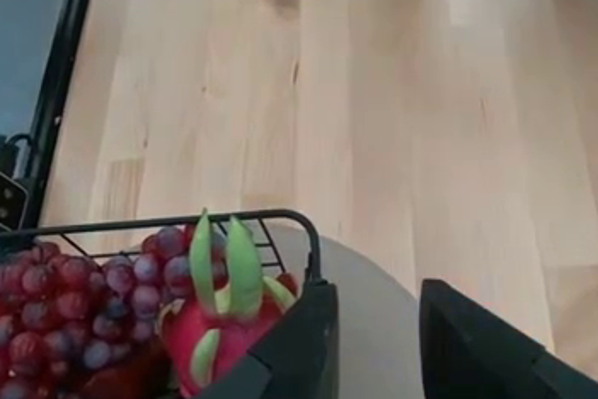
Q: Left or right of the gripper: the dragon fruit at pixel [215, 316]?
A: left
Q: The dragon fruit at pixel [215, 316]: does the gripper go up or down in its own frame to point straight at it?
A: down
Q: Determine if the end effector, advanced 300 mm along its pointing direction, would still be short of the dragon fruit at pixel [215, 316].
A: no
